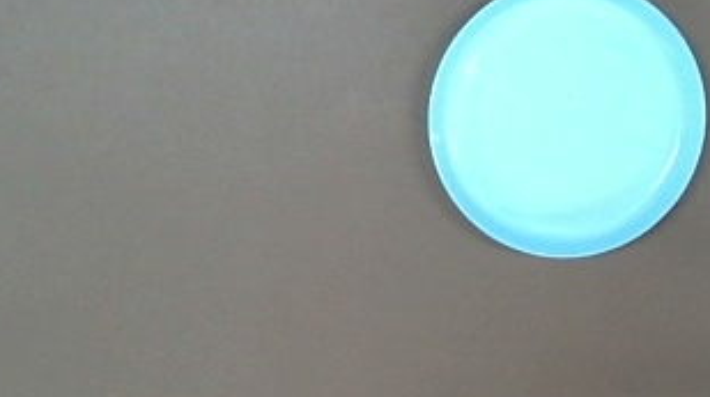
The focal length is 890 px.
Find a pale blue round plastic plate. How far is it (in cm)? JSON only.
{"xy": [566, 122], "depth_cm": 60.8}
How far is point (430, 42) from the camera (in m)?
0.606
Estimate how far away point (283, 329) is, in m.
0.658
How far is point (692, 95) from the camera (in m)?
0.592
